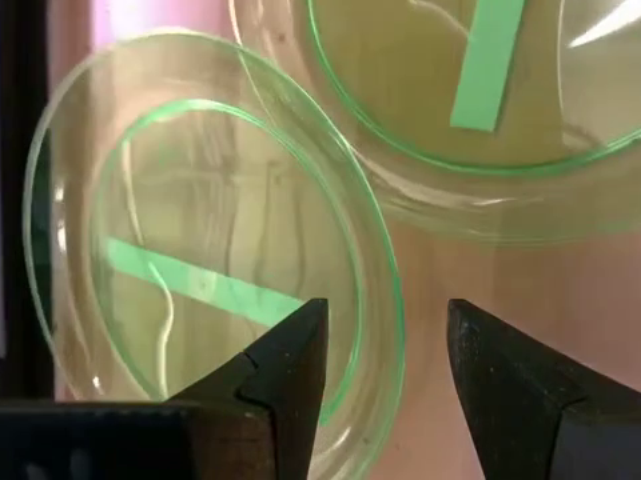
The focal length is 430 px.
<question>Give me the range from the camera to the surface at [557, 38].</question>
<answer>Close to 4.1 inches.</answer>
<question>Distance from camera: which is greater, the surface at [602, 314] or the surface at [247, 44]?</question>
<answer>The surface at [247, 44] is farther.</answer>
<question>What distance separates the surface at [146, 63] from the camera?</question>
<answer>It's roughly 6.5 inches from the lens.</answer>
